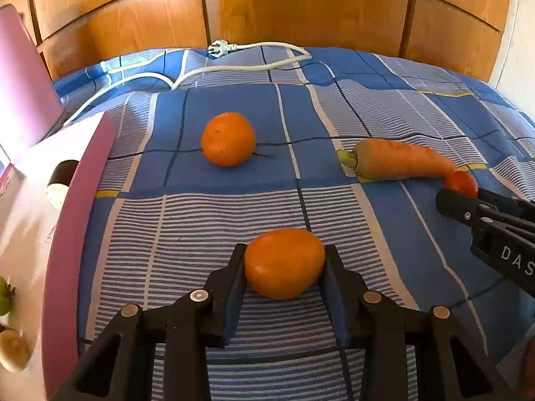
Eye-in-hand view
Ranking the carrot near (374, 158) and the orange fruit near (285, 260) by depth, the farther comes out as the carrot.
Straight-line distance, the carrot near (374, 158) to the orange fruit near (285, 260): 3.8 inches.
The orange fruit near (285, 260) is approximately 1.4 inches in width.
